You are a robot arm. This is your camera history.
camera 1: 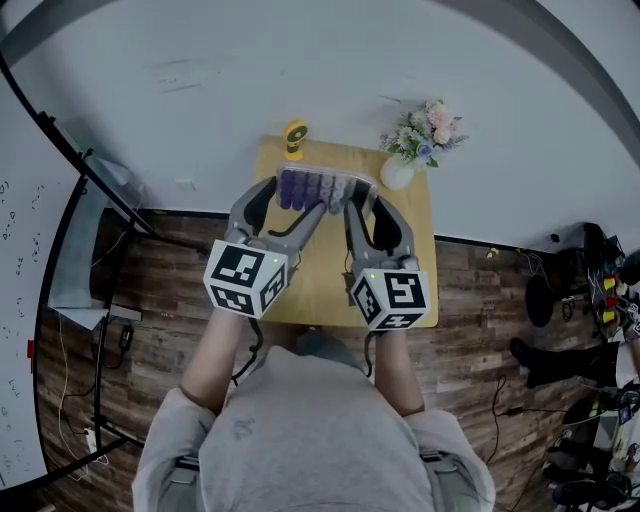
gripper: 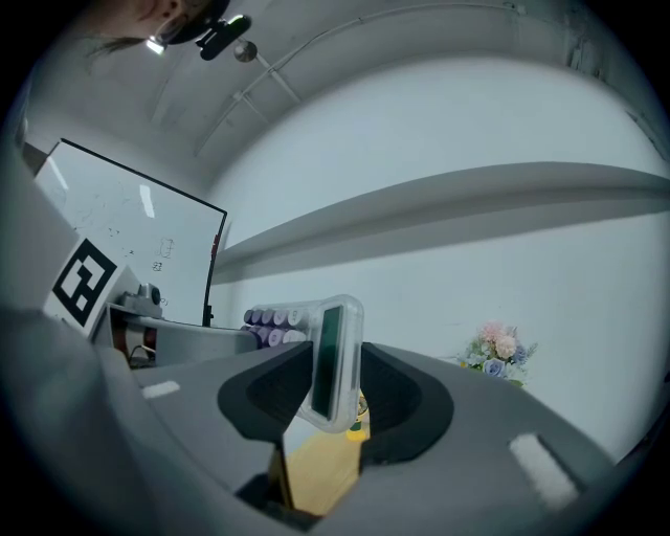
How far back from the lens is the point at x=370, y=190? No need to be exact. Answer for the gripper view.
about 0.44 meters
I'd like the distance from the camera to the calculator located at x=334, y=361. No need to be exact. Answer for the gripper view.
about 0.10 meters
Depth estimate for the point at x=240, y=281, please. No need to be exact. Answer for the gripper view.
about 0.91 meters
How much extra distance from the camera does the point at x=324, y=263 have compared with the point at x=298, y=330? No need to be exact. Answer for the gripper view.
about 0.52 meters
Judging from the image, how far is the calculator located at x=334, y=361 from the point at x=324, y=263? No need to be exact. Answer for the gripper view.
about 0.55 meters
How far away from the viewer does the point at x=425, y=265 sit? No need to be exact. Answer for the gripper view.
about 0.46 meters
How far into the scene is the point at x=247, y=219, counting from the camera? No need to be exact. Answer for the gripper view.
about 0.76 meters
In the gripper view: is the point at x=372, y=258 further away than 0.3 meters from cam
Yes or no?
yes
